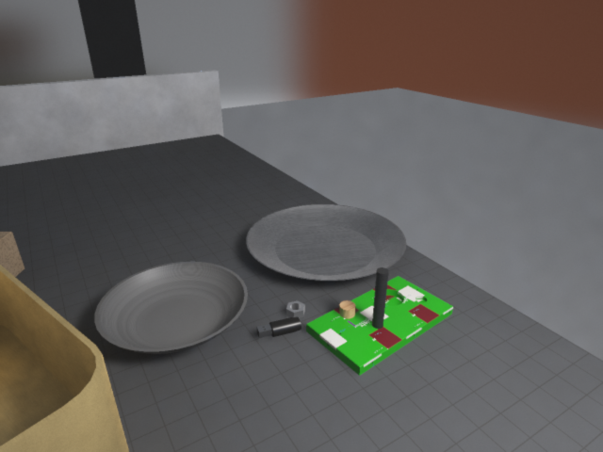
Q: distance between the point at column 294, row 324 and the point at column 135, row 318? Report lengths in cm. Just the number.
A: 14.8
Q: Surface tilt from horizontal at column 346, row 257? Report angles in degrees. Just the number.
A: 0
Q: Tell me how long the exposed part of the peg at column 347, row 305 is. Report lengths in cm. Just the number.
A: 1.0
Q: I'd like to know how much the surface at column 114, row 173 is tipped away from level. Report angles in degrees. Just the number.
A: 0
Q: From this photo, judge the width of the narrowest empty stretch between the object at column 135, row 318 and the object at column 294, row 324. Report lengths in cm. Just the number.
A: 1.9
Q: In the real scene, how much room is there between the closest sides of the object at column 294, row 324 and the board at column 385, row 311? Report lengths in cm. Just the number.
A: 0.5
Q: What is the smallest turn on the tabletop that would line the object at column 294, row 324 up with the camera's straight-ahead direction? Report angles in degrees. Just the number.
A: 70
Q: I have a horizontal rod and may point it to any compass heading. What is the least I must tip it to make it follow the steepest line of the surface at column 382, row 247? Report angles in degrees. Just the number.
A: 23
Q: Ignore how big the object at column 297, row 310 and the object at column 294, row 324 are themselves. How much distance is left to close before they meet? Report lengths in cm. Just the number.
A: 0.7
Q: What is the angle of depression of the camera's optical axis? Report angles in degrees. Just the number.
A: 27
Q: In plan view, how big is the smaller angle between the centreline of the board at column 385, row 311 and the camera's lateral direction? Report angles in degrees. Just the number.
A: 38
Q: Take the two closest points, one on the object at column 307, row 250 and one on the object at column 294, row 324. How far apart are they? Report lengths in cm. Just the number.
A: 4.8
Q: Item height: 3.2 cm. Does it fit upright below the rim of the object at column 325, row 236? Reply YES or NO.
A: NO
